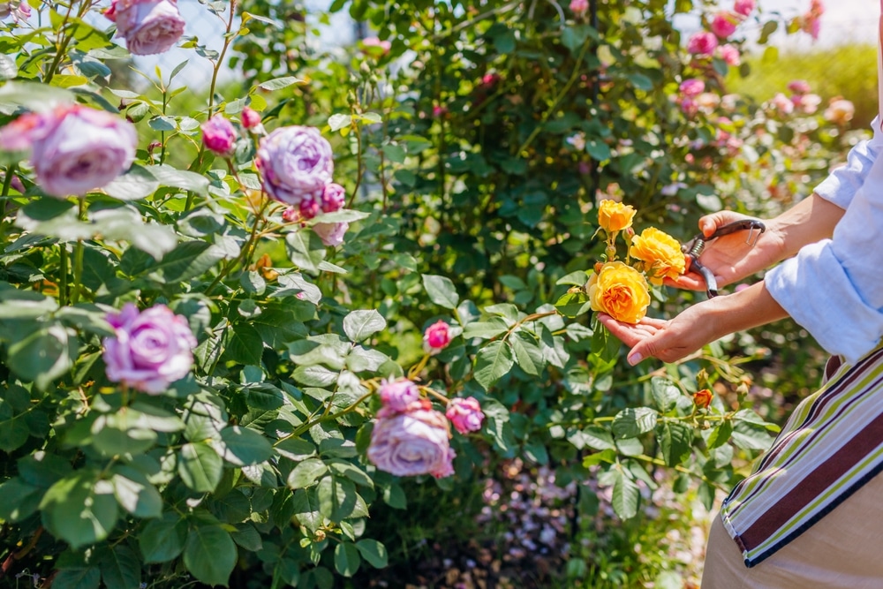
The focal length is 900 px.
**Report the depth value at the pruning shears. In metres, please.**
~1.378m

**Looking at this photo, is point (106, 164) farther from the camera than the yellow rose at pixel (619, 292)? Reply YES or NO.**
NO

**The green leaf at pixel (245, 446) is how far from the camera? In metres, please.**
~0.980m

**Compute the norm of the vector from point (159, 345) to the green leaf at pixel (245, 446). In metres, please.**
~0.181m

